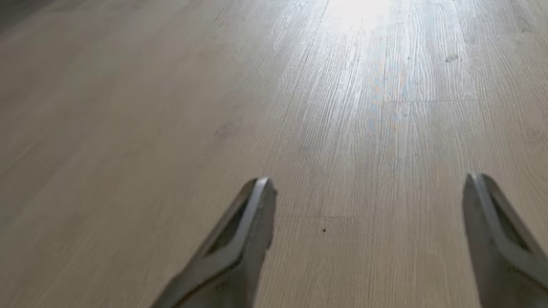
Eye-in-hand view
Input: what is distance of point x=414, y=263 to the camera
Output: 58.0 centimetres
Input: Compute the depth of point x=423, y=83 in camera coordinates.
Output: 89.9 centimetres
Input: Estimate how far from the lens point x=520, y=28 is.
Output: 101.0 centimetres
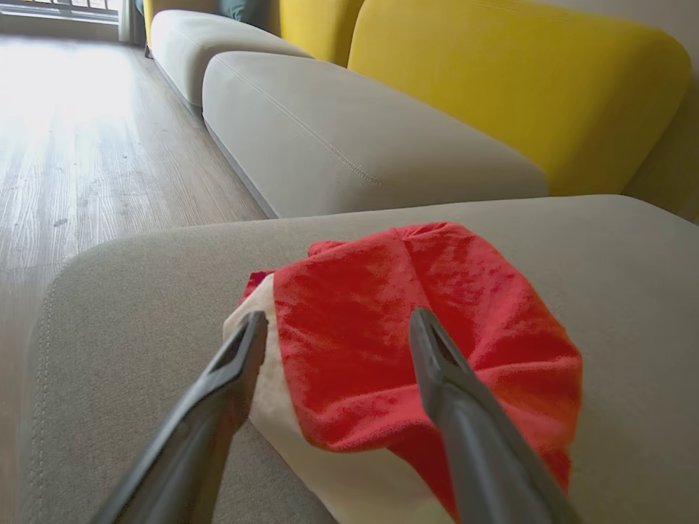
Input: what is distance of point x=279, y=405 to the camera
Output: 16.5 centimetres
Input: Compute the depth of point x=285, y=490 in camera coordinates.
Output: 17.0 centimetres
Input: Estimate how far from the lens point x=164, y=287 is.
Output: 27.1 centimetres
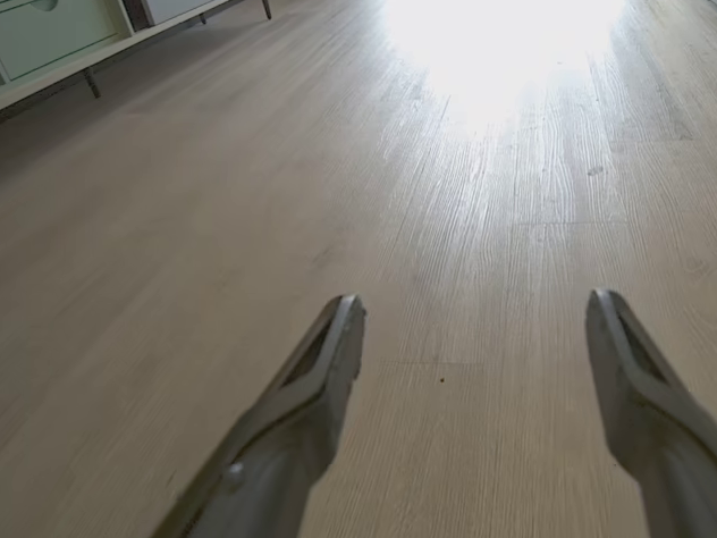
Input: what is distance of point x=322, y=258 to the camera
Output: 89.8 centimetres
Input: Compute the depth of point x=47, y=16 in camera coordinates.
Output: 144.1 centimetres
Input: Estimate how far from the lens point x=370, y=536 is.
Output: 52.4 centimetres
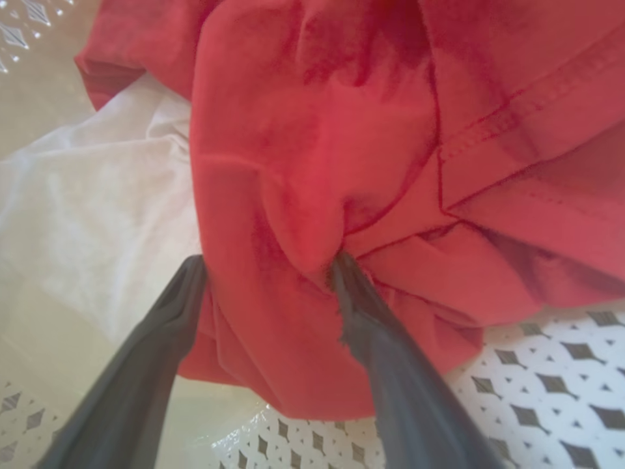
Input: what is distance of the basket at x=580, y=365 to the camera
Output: 10.0 centimetres
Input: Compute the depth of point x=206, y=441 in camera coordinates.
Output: 15.3 centimetres
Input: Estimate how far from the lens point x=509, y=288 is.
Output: 9.8 centimetres
